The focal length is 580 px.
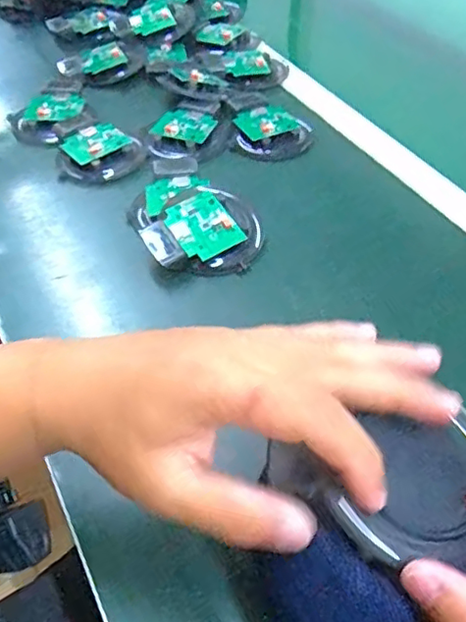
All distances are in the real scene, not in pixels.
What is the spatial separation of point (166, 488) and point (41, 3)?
2.645 feet

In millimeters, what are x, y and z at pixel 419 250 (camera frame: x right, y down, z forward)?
(166, -54, 521)

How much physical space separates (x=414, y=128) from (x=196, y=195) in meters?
0.620

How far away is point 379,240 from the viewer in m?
0.527

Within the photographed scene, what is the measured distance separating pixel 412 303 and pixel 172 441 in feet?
1.005

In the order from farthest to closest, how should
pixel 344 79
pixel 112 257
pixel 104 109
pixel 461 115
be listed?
pixel 344 79, pixel 461 115, pixel 104 109, pixel 112 257

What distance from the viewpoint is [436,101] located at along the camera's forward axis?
95.9 cm

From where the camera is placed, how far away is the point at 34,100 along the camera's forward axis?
0.662m

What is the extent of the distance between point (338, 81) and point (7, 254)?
806 millimetres

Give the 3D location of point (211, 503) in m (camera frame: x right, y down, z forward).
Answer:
(-0.009, 0.079, 0.239)

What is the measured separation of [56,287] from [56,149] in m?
0.205

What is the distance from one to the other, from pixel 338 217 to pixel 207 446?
34.0cm

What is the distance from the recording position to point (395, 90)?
1.009 meters

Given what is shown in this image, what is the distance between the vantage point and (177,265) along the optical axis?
491mm

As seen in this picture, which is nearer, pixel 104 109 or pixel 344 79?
pixel 104 109

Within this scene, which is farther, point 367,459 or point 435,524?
point 435,524

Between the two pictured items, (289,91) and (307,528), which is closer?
(307,528)

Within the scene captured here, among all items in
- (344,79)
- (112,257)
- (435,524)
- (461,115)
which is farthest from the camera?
(344,79)

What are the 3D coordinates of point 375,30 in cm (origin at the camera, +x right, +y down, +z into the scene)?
(25.0, -49.1, 103.1)

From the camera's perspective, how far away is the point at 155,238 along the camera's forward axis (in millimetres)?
488

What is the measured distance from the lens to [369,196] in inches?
22.10

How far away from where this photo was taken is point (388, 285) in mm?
497

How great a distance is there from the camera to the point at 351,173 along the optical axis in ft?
1.907
